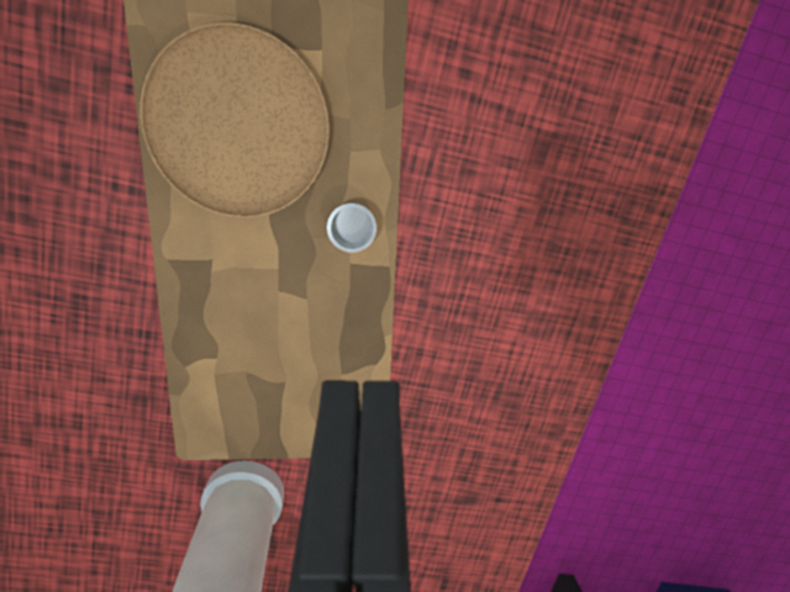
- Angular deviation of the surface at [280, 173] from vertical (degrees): 90
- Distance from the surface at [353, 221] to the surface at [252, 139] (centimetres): 12
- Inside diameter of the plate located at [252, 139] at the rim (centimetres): 16
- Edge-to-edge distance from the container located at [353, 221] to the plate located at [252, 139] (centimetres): 3
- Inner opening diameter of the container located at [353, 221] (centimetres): 4
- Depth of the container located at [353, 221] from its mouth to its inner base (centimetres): 2
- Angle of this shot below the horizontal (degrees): 71
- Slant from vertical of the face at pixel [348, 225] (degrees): 90
